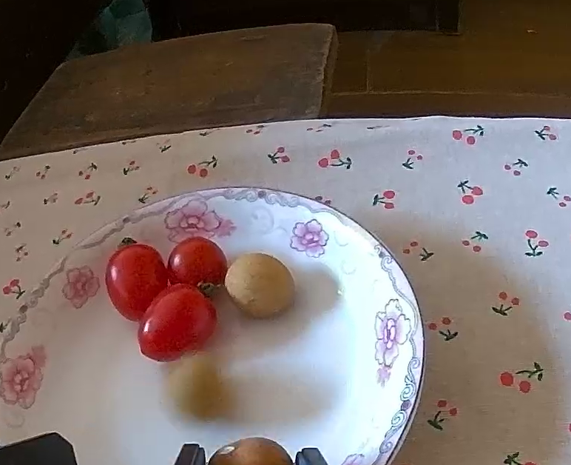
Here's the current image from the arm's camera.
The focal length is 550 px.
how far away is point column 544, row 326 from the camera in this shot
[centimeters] Its depth is about 21.8 cm.
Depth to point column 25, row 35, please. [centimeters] Its depth is about 60.6 cm.
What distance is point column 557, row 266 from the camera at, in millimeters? Point column 557, row 266 sits about 239 mm away.
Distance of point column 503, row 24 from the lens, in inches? Estimated at 36.1 in.
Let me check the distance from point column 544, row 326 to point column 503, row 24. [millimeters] Straight line: 871 mm.
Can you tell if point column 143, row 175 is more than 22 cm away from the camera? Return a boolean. True
